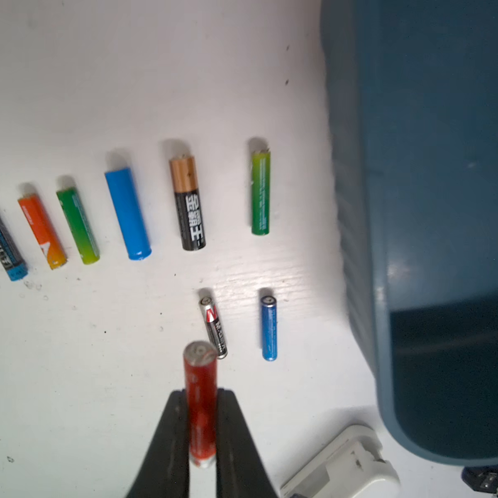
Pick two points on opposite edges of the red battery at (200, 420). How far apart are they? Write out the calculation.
Actual size ≈ 3.9 cm
Edges: (200, 340), (200, 467)
Apparent size = 467 - 340 = 127 px
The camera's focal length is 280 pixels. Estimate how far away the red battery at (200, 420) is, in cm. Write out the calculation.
Depth = focal length * actual size / apparent size = 280 * 3.9 / 127 = 8.6 cm
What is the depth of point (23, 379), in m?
0.217
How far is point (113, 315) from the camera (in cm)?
19.2
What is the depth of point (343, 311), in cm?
18.3
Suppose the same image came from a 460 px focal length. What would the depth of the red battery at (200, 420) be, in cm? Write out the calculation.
Depth = focal length * actual size / apparent size = 460 * 3.9 / 127 = 14.1 cm
